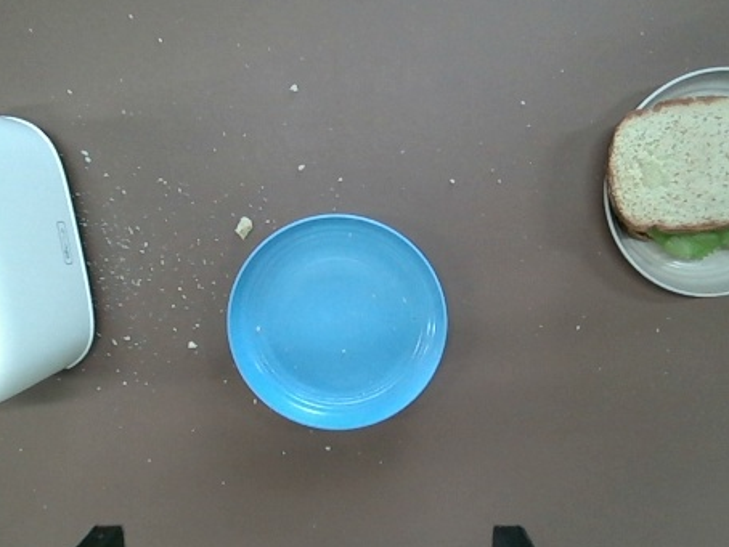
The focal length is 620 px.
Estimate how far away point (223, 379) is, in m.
0.592
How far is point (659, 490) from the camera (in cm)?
60.9
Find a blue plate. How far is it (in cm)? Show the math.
Pixel: (336, 311)
Endpoints: (228, 322), (447, 322)
Size in pixels = 447 - 228 = 219 px
Real size ~ 19.7 cm
Distance from the camera = focal length * real size / size in pixels = 620 * 19.7 / 219 = 55.8 cm
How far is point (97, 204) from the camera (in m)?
0.565
